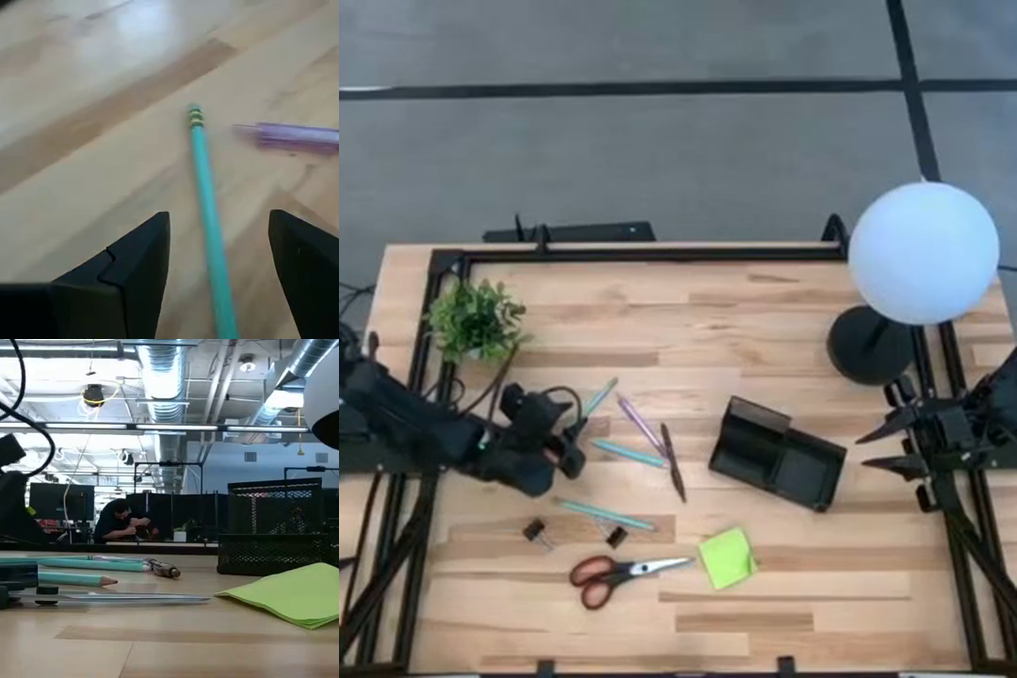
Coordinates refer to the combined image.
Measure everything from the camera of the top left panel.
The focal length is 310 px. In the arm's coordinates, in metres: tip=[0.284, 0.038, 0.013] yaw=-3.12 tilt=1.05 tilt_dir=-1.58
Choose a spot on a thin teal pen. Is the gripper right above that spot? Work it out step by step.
Thin teal pen: at (206, 212)
Where the gripper would land: (215, 256)
Error right in the image ~ -0.003 m
Error up in the image ~ 0.022 m
Image right, in the arm's axes = (cos(yaw), sin(yaw)) = (cos(-3.12), sin(-3.12)) = (-1.000, -0.022)
Image up, in the arm's axes = (-sin(yaw), cos(yaw)) = (0.022, -1.000)
Move = error right * image right + error up * image up = -0.003 * (-1.000, -0.022) + 0.022 * (0.022, -1.000) = (0.003, -0.022) m
New position = tip + move = (0.284, 0.038) + (0.003, -0.022) = (0.287, 0.016) m
Distance to move = sqrt(0.003**2 + (-0.022)**2) = 0.022 m
Lined up (within 0.02 m)? 0.022 >= 0.02, so no
